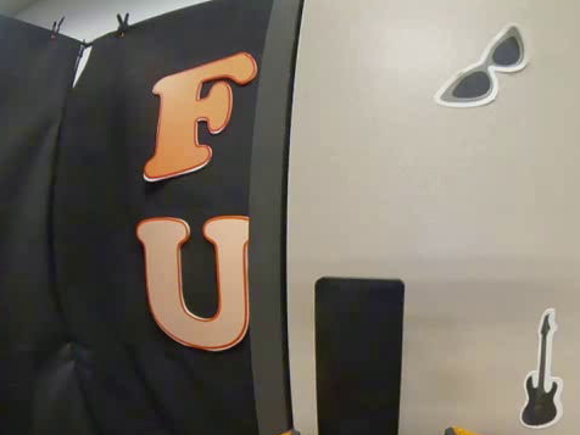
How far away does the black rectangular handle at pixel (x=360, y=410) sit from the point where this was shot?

Its depth is about 138 mm.

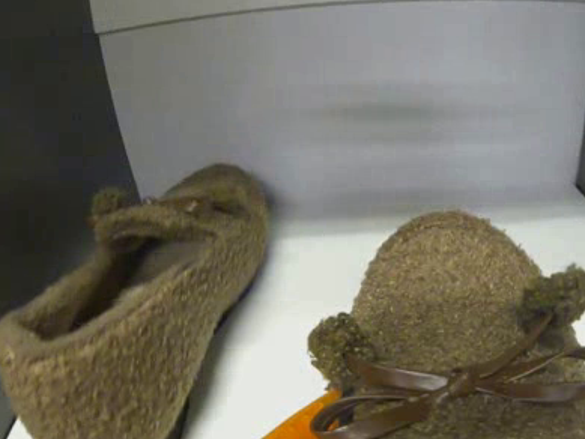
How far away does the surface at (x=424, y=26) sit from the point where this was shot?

Its depth is about 272 mm.

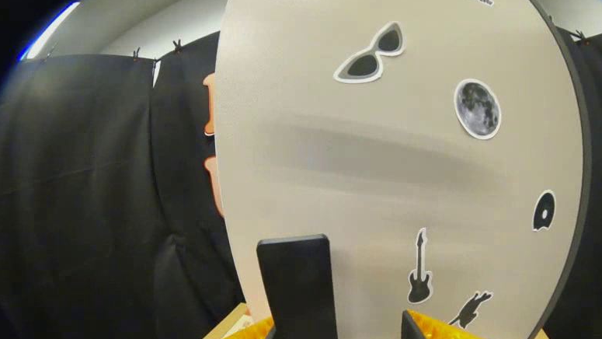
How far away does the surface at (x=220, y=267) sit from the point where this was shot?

Its depth is about 866 mm.

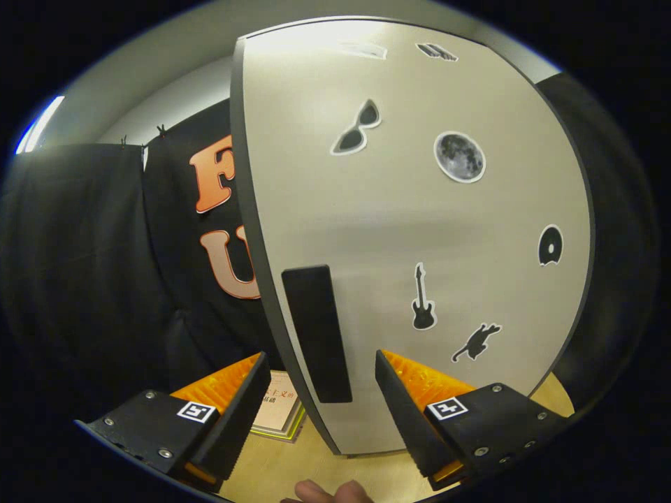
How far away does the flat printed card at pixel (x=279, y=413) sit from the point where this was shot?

Its depth is about 392 mm.

